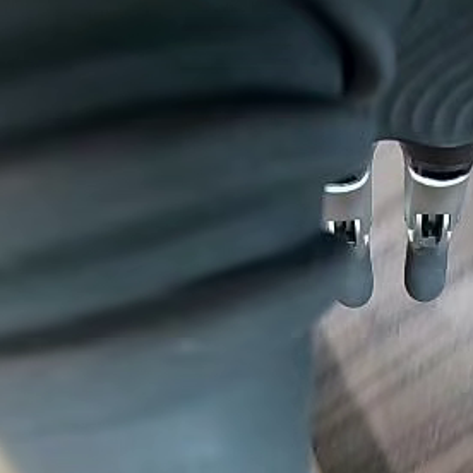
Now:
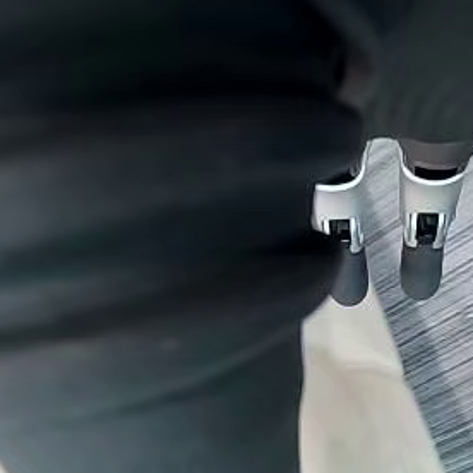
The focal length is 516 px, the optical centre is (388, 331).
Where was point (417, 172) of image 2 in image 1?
on the gripper
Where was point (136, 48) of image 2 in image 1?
on the gripper
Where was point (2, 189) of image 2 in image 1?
on the gripper
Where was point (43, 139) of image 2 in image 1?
on the gripper
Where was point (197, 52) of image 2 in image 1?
on the gripper
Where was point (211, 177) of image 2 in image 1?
on the gripper
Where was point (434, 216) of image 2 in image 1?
on the gripper
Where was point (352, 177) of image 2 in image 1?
on the gripper
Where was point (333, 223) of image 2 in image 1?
on the gripper
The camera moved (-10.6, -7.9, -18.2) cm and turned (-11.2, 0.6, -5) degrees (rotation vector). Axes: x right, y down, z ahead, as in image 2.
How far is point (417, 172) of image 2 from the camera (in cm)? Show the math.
In image 1: it moves with the camera, so can't triangulate
Estimated depth ≈ 14.4 cm
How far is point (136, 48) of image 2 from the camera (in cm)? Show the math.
In image 1: it moves with the camera, so can't triangulate
Estimated depth ≈ 4.1 cm
